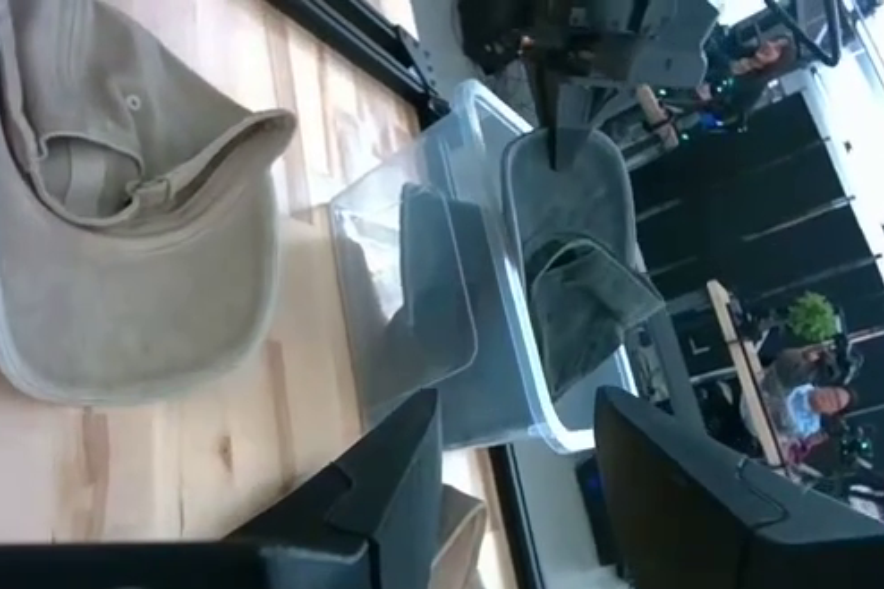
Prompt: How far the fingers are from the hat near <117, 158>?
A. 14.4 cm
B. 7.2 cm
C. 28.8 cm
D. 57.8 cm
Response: C.

